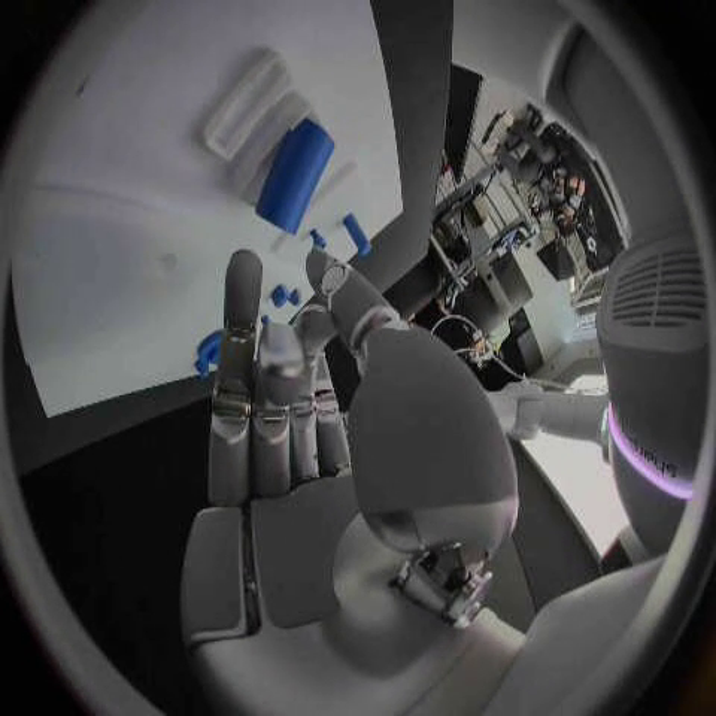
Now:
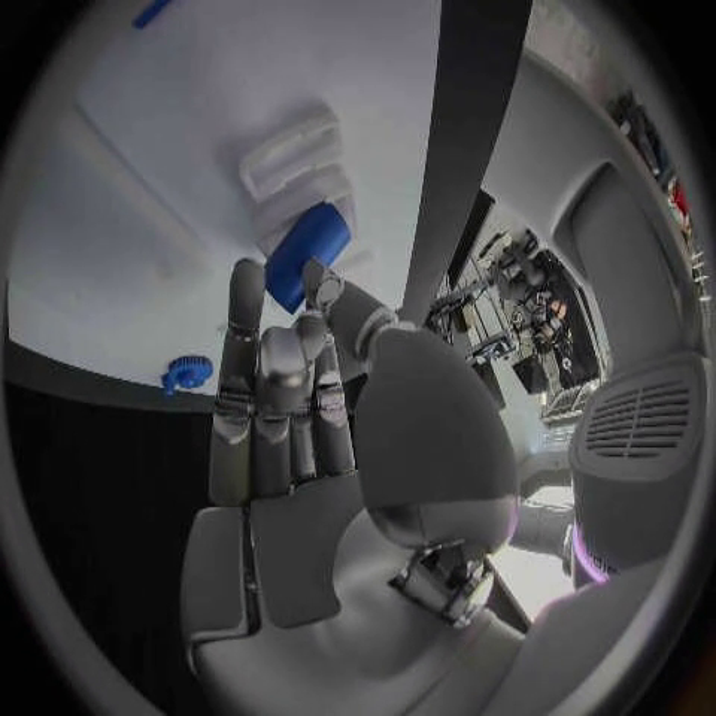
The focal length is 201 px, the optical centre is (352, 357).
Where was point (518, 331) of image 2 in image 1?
[537, 215]
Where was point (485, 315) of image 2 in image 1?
[499, 202]
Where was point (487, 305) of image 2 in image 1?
[499, 191]
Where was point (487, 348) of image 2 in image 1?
[506, 237]
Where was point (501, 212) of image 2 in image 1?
[496, 89]
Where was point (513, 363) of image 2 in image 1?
[536, 249]
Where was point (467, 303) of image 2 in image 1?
[478, 194]
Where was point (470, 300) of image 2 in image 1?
[481, 190]
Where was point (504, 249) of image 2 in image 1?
[508, 129]
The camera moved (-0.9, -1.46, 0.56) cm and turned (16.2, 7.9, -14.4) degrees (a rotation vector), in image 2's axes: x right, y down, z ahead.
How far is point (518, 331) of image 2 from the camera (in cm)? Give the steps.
Match in image 1: (537, 215)
Lens distortion: too large to triangulate
Estimated depth ≈ 254.1 cm
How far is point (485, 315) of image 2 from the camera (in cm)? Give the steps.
Match in image 1: (499, 202)
Lens distortion: too large to triangulate
Estimated depth ≈ 274.6 cm
